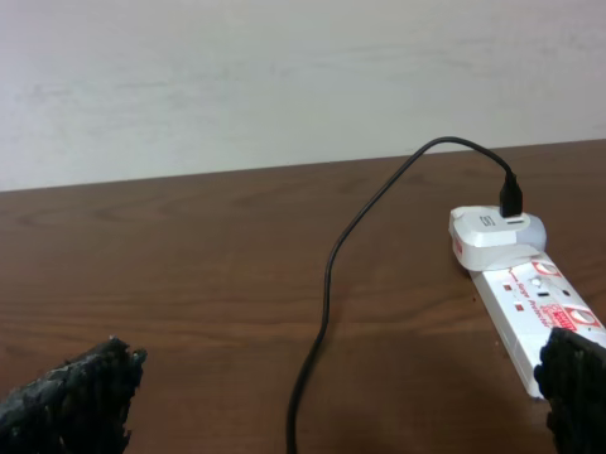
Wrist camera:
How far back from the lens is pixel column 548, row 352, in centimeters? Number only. 8.8
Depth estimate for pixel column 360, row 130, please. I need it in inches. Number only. 23.3
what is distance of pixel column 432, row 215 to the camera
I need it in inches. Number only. 18.0
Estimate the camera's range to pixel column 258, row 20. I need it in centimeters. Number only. 52.4
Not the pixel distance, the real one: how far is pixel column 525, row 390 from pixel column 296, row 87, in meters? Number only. 0.455
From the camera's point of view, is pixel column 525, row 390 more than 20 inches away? no
